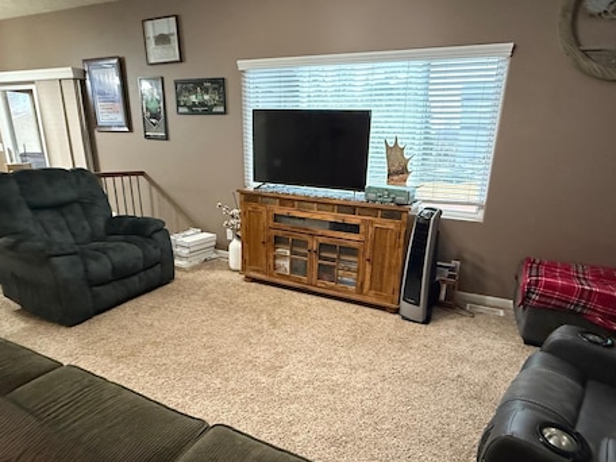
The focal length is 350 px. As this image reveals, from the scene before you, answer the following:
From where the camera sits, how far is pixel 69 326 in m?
2.50

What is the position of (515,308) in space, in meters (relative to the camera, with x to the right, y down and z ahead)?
(1.59, 0.60, 2.53)

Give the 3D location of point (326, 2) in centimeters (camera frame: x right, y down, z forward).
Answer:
(17, -188, 300)

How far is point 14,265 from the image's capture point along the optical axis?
262 cm

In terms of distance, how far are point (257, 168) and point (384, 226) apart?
133 centimetres

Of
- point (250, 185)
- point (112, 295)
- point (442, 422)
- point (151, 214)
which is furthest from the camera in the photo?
point (151, 214)

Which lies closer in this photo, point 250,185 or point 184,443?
point 184,443

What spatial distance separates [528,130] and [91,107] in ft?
15.5

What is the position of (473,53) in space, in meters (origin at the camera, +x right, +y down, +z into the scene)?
(1.21, -1.28, 2.53)

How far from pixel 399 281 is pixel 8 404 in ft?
7.45

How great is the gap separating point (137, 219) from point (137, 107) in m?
1.59

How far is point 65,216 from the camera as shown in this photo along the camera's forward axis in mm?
3093

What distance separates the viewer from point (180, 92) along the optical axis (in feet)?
12.6

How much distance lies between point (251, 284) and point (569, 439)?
273cm

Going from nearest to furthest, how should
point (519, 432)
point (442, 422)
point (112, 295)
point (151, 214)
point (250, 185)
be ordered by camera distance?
point (519, 432)
point (442, 422)
point (112, 295)
point (250, 185)
point (151, 214)

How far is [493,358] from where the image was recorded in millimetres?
2088

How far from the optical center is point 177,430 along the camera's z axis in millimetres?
1081

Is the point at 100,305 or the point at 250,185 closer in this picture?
the point at 100,305

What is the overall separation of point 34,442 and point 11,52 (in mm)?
5953

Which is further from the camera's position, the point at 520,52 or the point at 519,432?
the point at 520,52

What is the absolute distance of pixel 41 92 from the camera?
15.5 ft

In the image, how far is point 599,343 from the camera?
131cm

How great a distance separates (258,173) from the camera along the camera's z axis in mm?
3290
